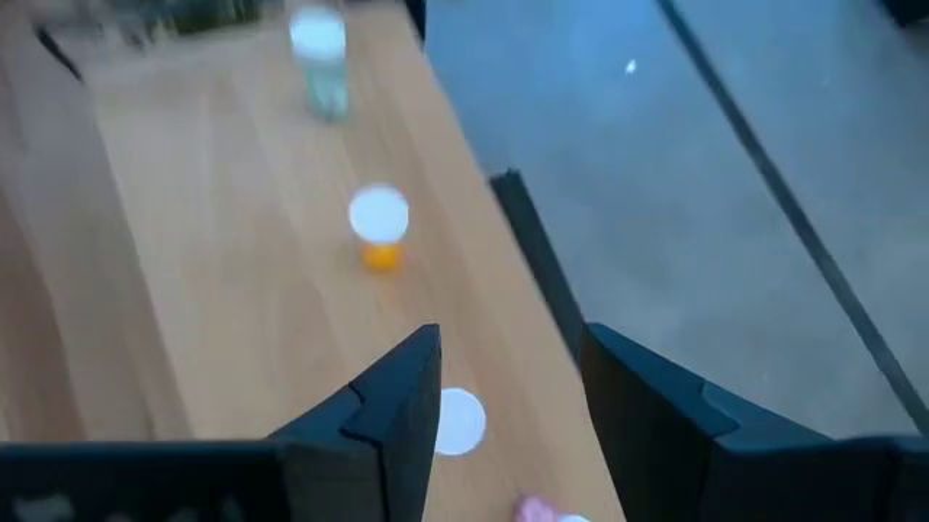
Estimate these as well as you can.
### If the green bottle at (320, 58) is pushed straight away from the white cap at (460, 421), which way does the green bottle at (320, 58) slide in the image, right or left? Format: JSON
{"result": "left"}

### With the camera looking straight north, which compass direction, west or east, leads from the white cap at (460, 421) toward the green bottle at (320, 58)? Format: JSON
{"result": "west"}

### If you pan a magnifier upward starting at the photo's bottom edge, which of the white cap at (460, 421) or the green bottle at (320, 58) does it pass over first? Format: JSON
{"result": "the white cap"}

